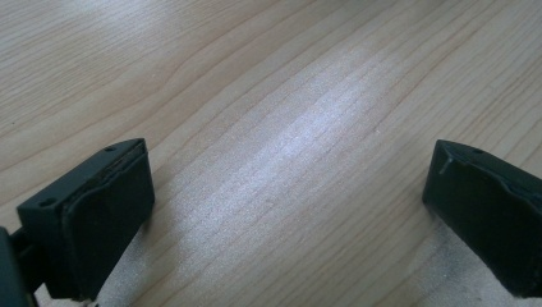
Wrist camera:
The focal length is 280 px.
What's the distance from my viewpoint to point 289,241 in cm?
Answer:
9
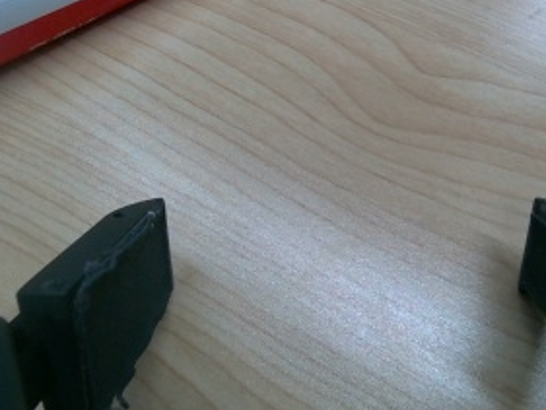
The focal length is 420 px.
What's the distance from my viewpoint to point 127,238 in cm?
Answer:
7
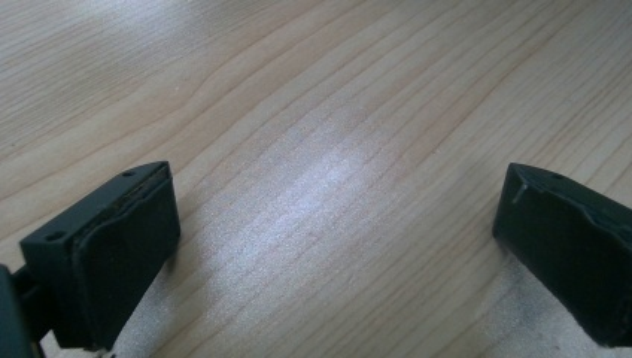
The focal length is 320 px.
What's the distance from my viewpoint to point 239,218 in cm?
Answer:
10
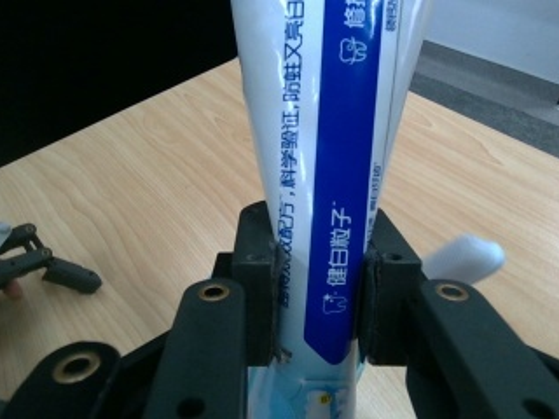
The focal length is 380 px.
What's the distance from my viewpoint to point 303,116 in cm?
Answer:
7
